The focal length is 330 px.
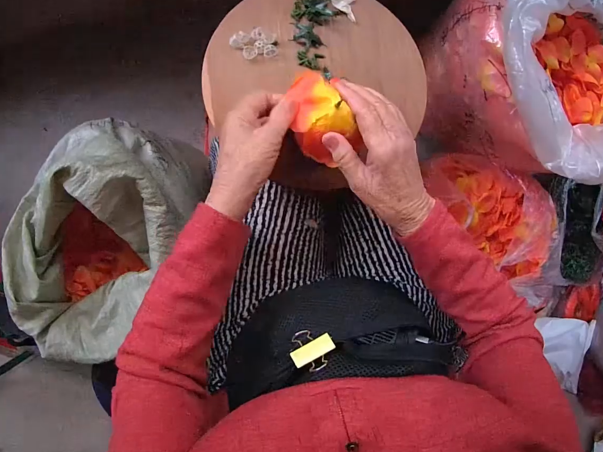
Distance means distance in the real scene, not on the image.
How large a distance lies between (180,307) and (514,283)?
64.8 cm

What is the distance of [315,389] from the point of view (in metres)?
0.253

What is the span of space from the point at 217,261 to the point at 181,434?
15.5 cm

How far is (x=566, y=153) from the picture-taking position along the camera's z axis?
358mm

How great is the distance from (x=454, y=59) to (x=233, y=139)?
0.453 meters

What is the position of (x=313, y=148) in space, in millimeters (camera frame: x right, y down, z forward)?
(12, -73, 301)

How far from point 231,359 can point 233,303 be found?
0.069 m

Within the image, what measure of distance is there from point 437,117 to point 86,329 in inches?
31.58

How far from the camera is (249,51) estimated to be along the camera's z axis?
0.348 m

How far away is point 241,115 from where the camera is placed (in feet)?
0.927

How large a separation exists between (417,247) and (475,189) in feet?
1.353

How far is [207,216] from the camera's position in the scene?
0.887 feet

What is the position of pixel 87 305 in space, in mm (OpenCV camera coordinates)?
(-388, 158, 494)

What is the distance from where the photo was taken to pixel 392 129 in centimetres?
27.6

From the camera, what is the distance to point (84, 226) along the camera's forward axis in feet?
1.797

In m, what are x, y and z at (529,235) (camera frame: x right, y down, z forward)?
(0.463, 0.032, 0.542)

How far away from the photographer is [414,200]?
292 millimetres

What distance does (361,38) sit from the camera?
0.364 metres
